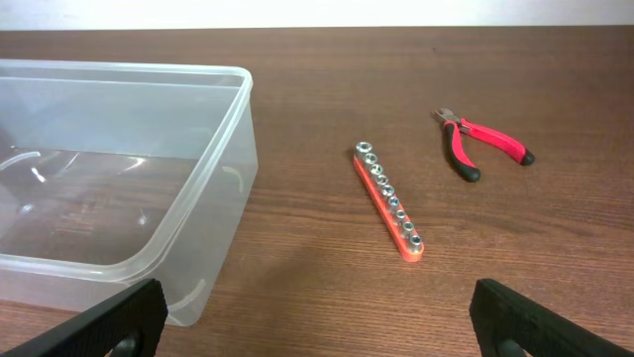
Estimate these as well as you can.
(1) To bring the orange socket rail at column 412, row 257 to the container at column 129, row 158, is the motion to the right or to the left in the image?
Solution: Left
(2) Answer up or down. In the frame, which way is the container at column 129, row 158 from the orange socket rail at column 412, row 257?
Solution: Up
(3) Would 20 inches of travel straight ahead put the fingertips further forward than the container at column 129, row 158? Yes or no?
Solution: Yes
